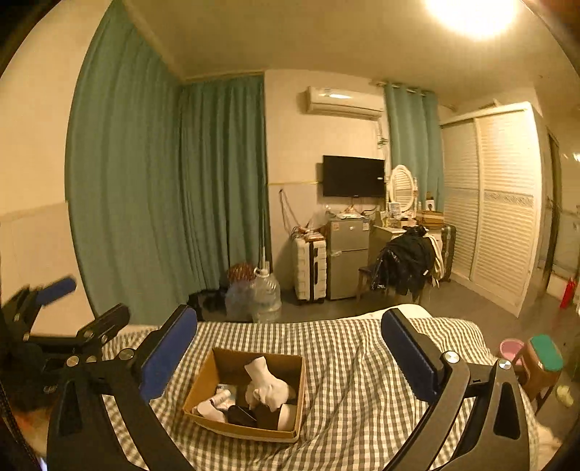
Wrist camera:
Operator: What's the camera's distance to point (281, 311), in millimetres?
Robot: 2030 mm from the camera.
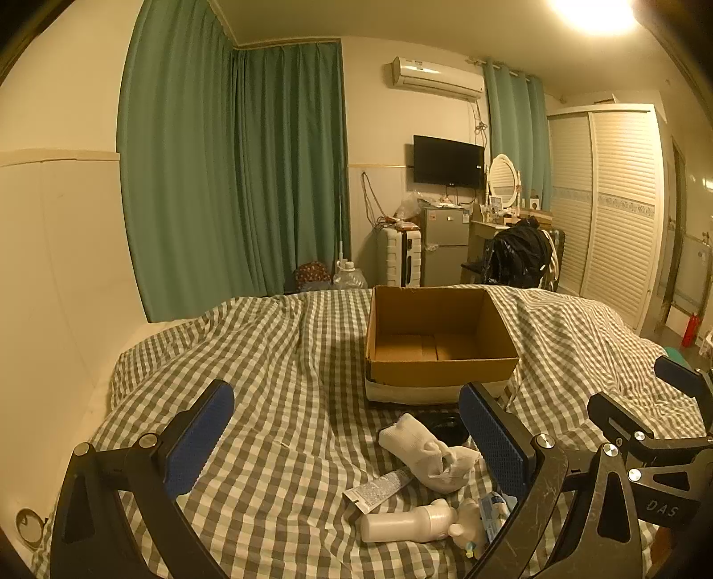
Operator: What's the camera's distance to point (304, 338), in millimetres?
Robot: 508 mm from the camera.
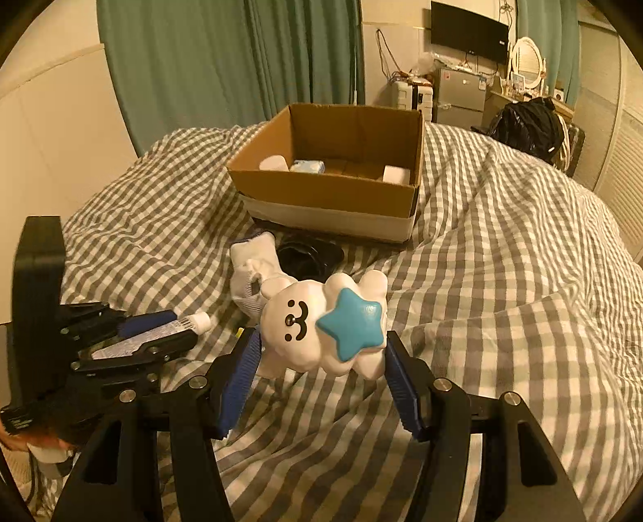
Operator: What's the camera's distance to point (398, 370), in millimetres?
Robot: 84 mm from the camera.
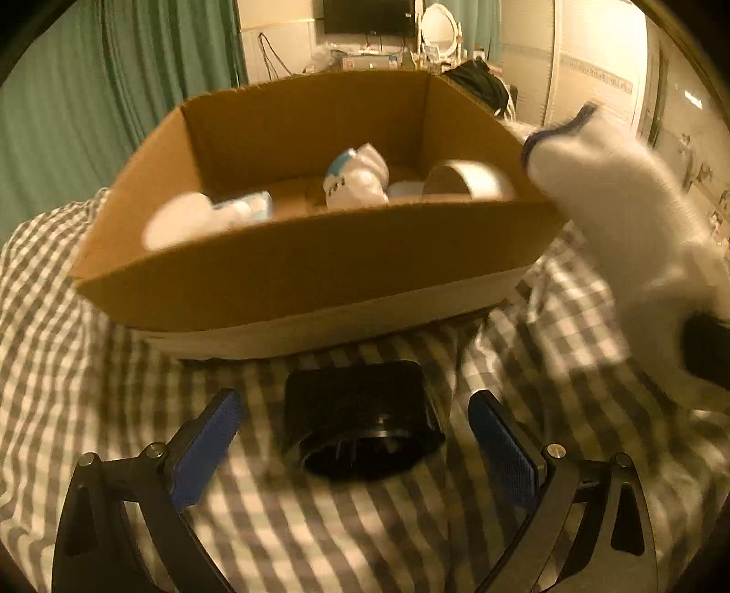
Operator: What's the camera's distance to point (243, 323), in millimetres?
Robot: 116 mm from the camera.
